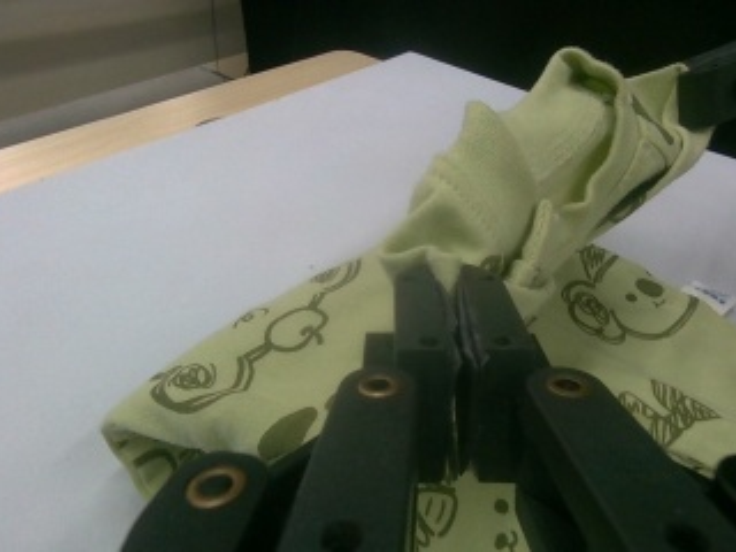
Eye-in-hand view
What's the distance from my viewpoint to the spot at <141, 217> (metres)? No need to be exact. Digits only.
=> 0.31
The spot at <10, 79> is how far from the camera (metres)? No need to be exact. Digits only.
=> 1.23
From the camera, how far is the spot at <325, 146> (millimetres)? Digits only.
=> 389
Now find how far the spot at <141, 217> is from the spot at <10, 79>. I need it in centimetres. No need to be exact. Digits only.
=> 124
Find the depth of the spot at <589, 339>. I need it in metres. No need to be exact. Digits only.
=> 0.25
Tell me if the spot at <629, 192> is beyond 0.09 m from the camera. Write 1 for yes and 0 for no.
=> 1
